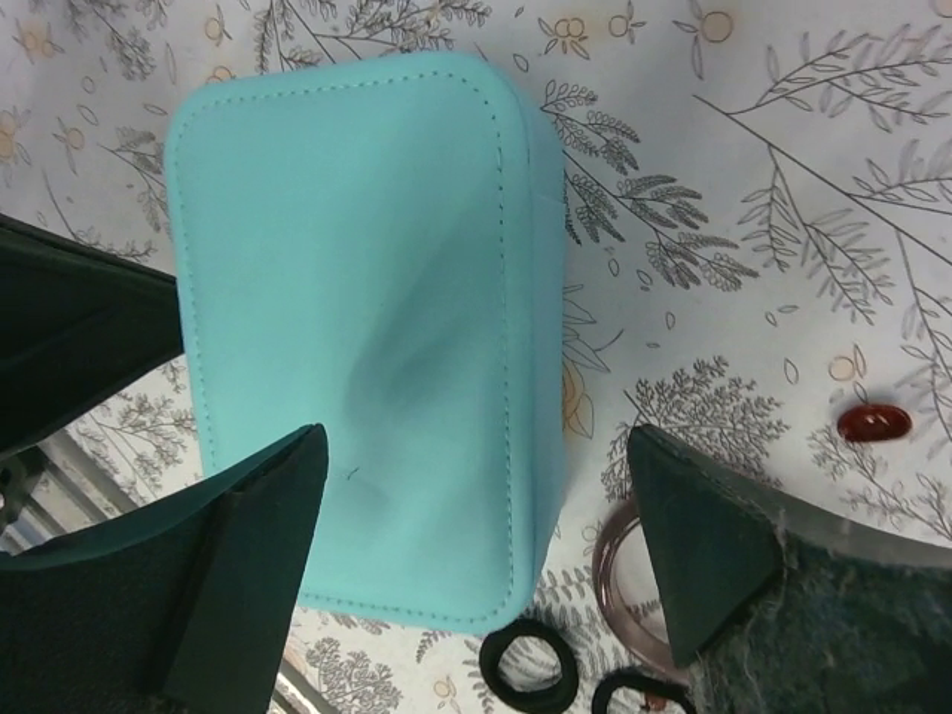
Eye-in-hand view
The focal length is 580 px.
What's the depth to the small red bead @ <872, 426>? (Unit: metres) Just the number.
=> 0.173
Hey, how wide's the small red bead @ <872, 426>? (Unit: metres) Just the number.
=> 0.012
